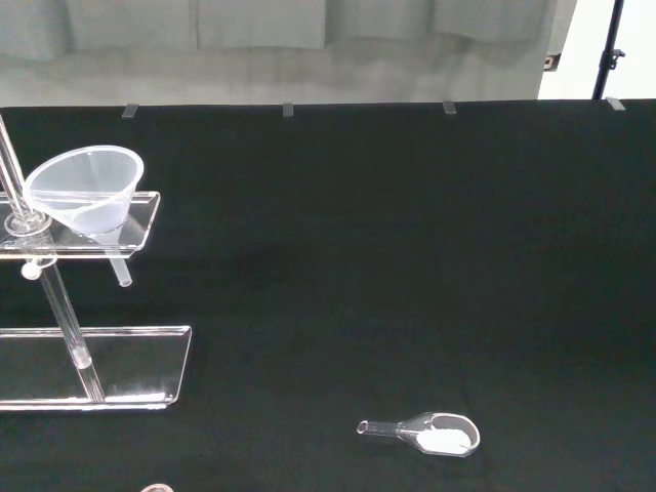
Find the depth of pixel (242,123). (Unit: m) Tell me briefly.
Close to 0.998 meters.
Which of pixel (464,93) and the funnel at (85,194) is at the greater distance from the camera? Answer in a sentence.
Pixel (464,93), it's more distant.
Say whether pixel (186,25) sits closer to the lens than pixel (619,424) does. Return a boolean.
false
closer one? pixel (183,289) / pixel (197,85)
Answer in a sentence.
Pretty sure it's pixel (183,289).
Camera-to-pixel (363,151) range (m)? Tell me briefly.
Depth: 0.941 meters.
